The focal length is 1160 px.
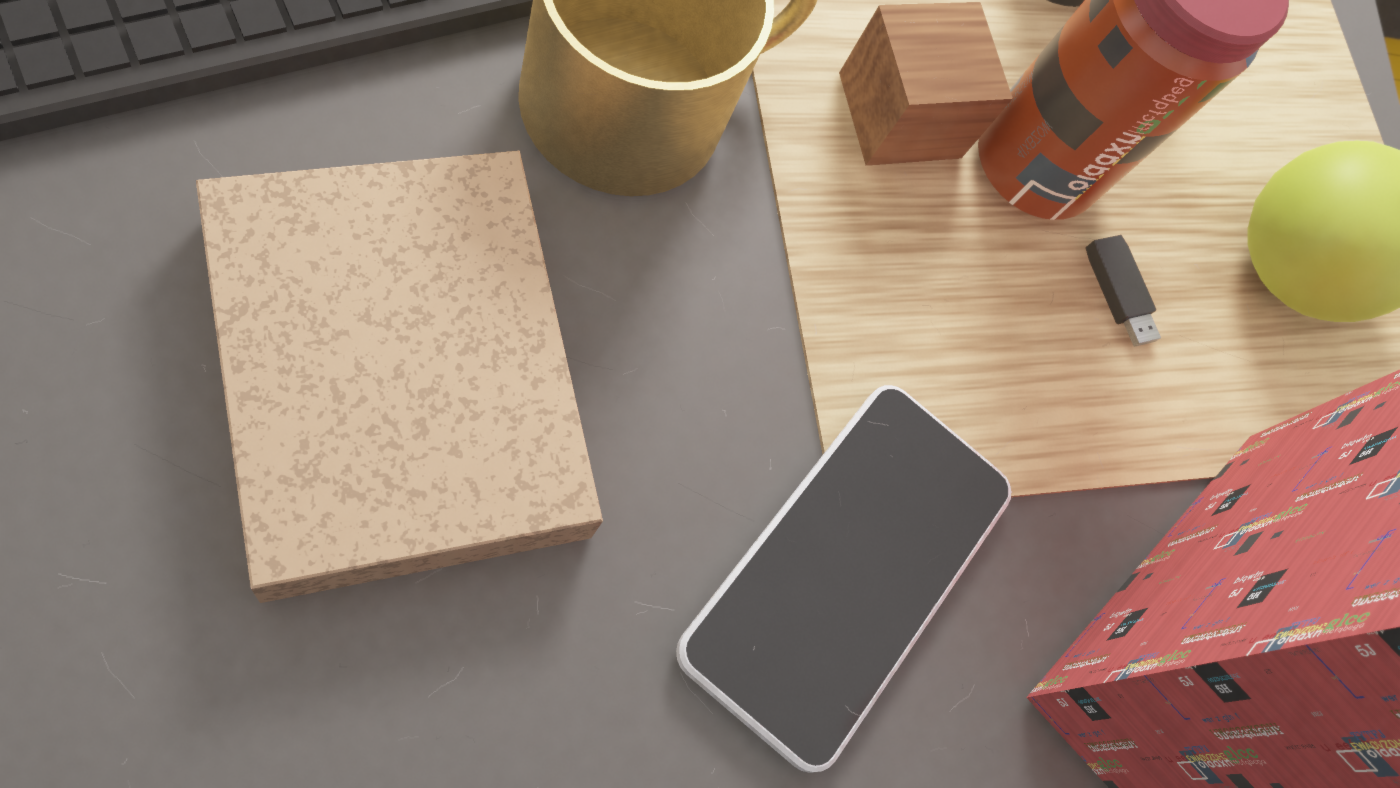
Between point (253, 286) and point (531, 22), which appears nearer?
point (253, 286)

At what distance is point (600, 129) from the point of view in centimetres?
43.2

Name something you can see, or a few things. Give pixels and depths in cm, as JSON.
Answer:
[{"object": "box", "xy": [391, 371], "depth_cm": 39.9}, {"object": "block", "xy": [923, 82], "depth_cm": 46.8}]

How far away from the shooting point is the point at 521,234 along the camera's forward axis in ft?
1.403

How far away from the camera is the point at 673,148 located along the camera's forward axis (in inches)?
17.47

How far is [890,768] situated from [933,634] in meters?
0.053

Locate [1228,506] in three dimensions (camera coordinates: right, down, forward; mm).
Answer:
(204, 43, 448)

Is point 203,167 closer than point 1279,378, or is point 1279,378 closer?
point 203,167

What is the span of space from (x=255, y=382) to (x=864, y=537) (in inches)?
8.82

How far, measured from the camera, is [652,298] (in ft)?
1.519

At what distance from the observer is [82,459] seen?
1.286ft

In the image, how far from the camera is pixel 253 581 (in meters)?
0.365

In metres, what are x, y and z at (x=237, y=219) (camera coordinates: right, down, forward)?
(-0.161, -0.061, 0.404)

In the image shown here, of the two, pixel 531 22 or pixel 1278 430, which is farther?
pixel 1278 430

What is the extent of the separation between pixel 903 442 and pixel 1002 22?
8.98 inches

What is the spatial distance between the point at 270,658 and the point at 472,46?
256 mm

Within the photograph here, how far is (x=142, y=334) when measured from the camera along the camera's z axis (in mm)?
411

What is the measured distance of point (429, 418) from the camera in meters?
0.396
